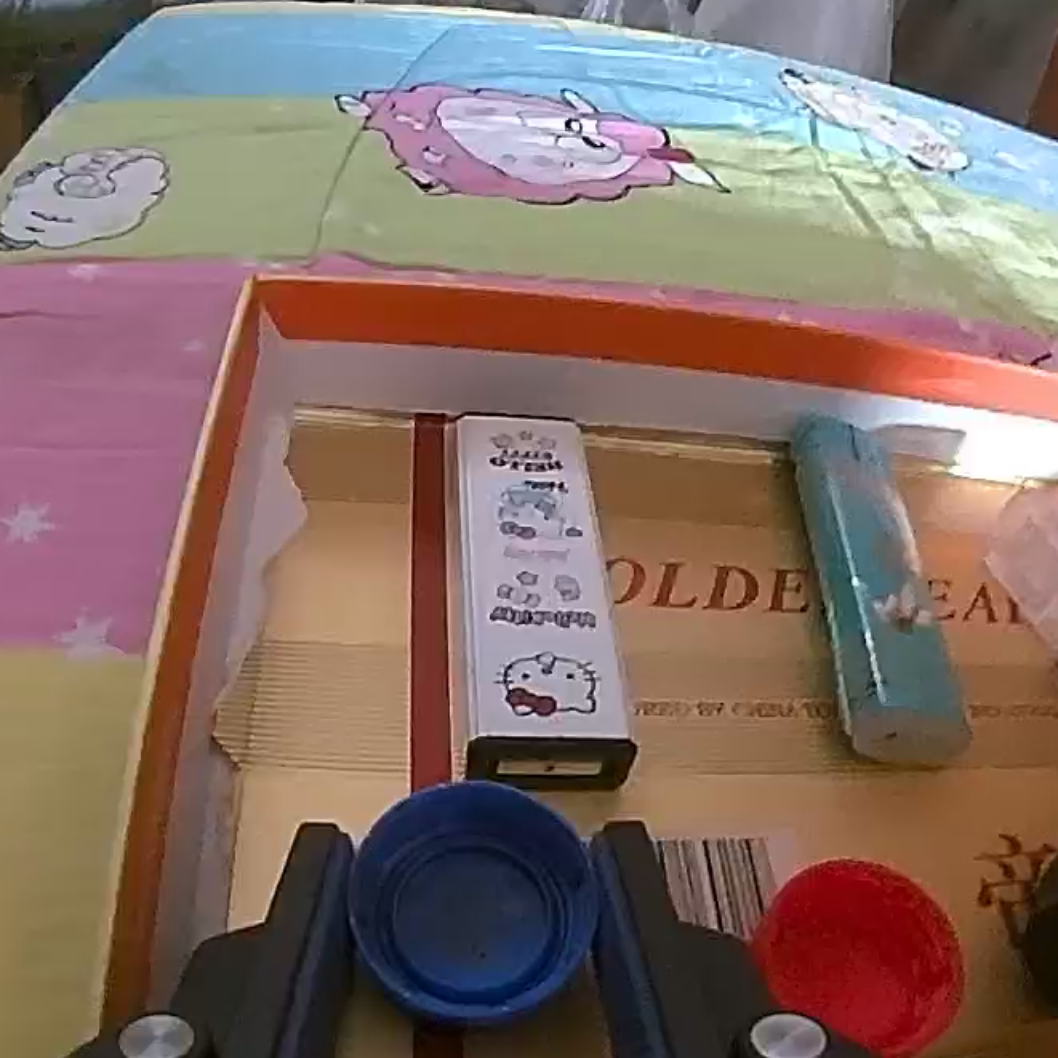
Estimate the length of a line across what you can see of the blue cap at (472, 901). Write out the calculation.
Actual size ≈ 3.1 cm
Edges: (472, 781), (472, 1023)
Size in pixels = 1023 − 781 = 242 px
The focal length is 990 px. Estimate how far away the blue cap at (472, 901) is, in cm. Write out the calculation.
Depth = focal length × actual size / size in pixels = 990 × 3.1 / 242 = 12.7 cm
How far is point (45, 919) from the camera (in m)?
0.125
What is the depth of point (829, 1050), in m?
0.075
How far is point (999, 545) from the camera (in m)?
0.193
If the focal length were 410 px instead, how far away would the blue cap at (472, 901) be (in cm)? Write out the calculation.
Depth = focal length × actual size / size in pixels = 410 × 3.1 / 242 = 5.3 cm
